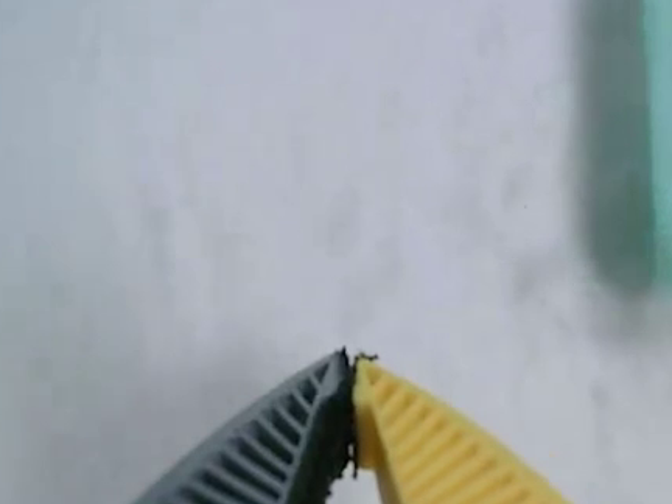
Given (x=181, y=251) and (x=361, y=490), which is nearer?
(x=361, y=490)

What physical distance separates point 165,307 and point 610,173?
12.8cm

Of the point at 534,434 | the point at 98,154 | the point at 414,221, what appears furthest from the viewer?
the point at 98,154

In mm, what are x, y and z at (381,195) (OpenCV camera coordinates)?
(13, -16, 199)

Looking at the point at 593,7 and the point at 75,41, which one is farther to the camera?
the point at 75,41

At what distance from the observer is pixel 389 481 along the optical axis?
0.102 metres

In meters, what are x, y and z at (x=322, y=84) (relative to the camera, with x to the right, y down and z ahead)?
(-0.004, -0.052, 0.221)

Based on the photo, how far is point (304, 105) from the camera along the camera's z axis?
8.64 inches

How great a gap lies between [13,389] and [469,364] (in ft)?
0.414

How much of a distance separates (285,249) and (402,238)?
33mm

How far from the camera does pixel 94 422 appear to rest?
193 mm

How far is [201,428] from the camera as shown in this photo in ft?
0.605

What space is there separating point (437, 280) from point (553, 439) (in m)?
0.050

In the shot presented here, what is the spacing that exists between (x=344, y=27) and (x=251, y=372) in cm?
11.5

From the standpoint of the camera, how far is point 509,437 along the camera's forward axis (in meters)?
0.163

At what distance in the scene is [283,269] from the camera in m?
0.197

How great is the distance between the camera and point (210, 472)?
9.9 centimetres

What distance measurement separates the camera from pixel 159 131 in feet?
0.749

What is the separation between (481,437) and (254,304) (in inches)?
3.94

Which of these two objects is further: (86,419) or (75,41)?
(75,41)

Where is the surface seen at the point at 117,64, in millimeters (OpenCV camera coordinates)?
(-73, -63, 244)

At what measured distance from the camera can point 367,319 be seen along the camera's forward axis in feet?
0.606

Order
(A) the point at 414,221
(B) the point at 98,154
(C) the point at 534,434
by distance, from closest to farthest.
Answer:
(C) the point at 534,434, (A) the point at 414,221, (B) the point at 98,154
